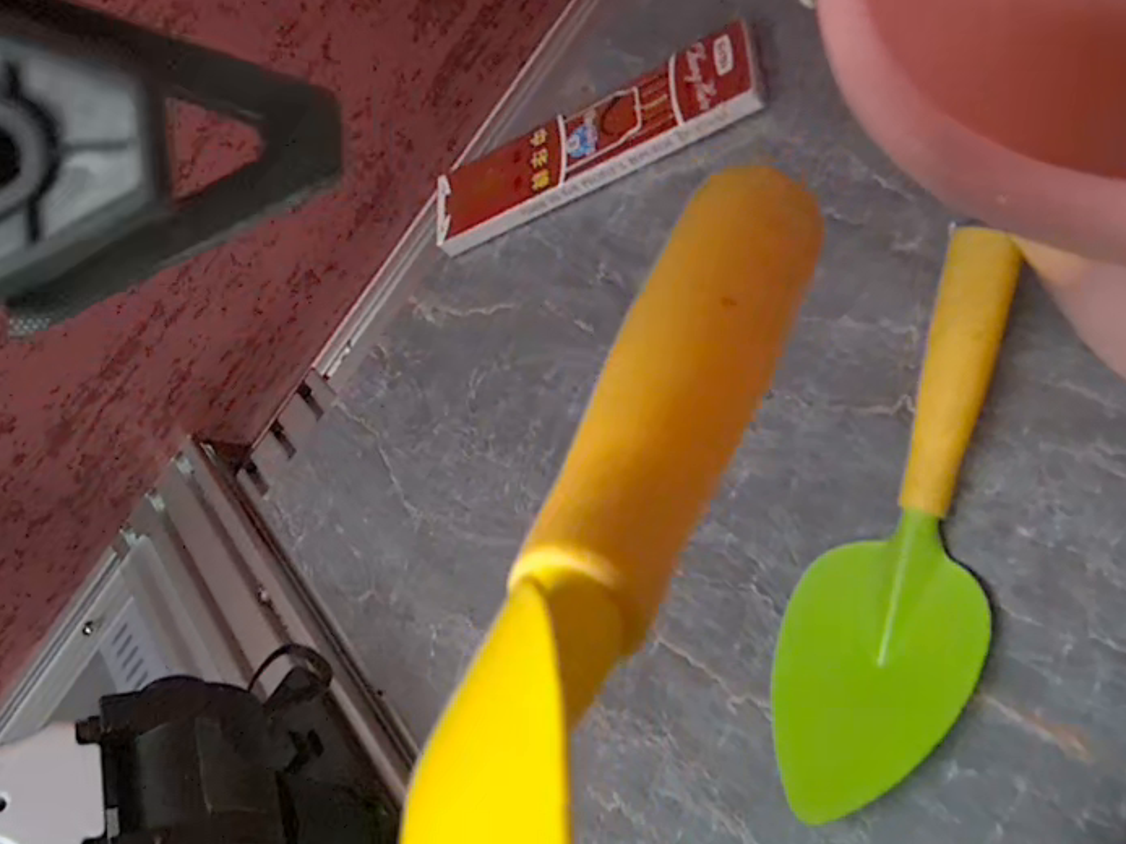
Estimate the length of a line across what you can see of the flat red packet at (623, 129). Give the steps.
True size ≈ 18.7 cm
Edge pixels: (442, 223), (759, 59)
Size in the image = sqrt((759 - 442)^2 + (223 - 59)^2) = 357 px
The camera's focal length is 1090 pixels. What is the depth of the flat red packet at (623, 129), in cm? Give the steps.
Depth = focal length * true size / size in the image = 1090 * 18.7 / 357 = 57.1 cm
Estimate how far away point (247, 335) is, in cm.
72.6
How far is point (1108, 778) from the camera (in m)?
0.344
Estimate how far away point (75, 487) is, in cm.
71.5
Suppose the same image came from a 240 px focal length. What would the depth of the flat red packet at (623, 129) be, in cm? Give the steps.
Depth = focal length * true size / size in the image = 240 * 18.7 / 357 = 12.6 cm
